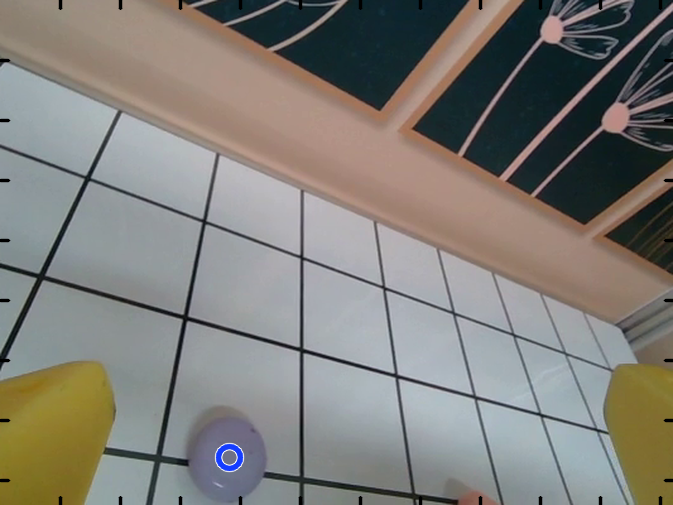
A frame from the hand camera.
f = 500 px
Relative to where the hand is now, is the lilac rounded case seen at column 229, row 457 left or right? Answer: left
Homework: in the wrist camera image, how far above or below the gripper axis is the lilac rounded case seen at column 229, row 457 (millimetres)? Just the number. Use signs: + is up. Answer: -202
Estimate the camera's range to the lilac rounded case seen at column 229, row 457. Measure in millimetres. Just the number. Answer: 305
